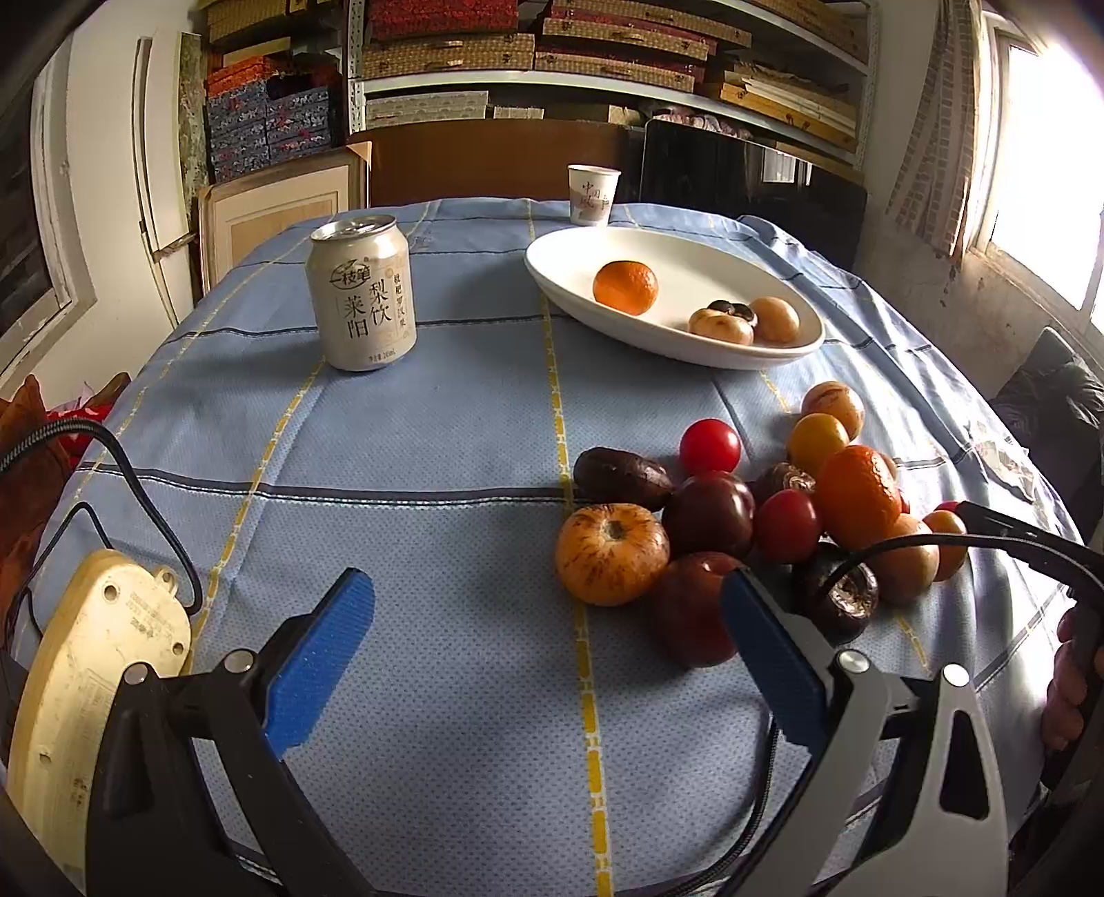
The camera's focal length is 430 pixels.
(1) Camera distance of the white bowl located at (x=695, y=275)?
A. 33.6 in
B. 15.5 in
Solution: B
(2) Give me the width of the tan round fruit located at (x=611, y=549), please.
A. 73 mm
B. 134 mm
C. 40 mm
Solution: C
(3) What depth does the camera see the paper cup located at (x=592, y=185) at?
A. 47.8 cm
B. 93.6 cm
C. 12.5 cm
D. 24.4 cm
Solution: A
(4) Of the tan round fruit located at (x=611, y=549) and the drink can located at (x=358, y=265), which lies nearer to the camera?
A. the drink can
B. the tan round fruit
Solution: B
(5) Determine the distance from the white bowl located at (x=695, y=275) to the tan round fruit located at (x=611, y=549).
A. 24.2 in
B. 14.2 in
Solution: B
